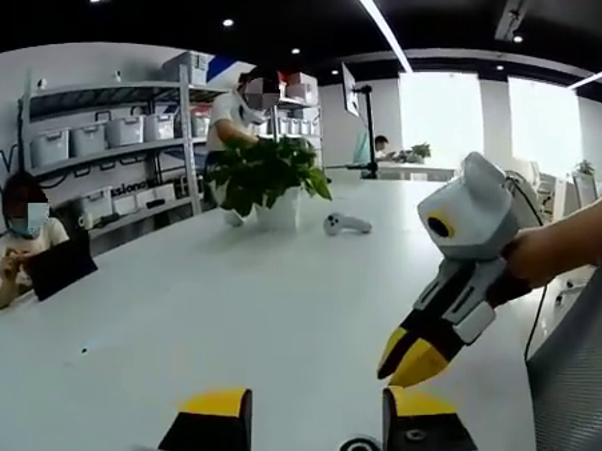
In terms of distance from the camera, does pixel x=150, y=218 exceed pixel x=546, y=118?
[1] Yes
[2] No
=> 2
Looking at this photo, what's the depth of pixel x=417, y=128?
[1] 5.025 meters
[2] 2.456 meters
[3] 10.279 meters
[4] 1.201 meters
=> 1
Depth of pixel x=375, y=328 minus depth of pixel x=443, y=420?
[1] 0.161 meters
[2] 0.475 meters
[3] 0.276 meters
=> 3
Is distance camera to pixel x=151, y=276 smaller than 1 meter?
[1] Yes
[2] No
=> 1
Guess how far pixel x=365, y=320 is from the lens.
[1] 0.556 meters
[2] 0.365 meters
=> 2
